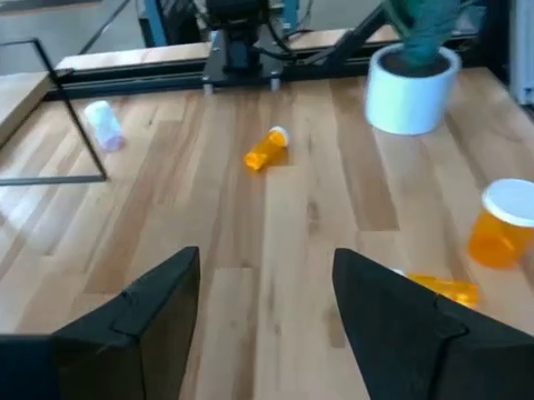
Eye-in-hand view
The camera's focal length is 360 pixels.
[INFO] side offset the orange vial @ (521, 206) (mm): right 202
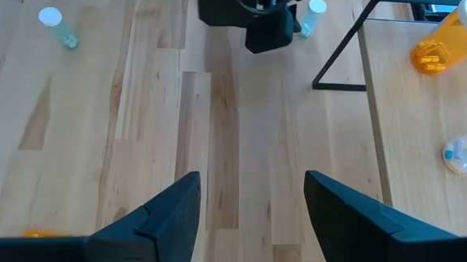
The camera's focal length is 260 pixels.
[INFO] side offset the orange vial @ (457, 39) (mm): right 179
